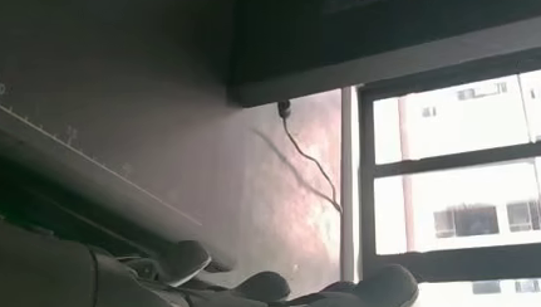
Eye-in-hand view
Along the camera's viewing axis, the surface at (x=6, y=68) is 0.25 meters out.
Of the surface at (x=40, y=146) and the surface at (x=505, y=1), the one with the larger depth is the surface at (x=505, y=1).
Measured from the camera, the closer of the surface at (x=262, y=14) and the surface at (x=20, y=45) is the surface at (x=20, y=45).
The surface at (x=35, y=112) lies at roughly 0.27 meters from the camera.
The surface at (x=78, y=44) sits 0.30 meters from the camera.
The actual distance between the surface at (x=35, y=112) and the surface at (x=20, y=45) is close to 0.03 meters.
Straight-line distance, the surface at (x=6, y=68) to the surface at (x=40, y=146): 0.04 meters.
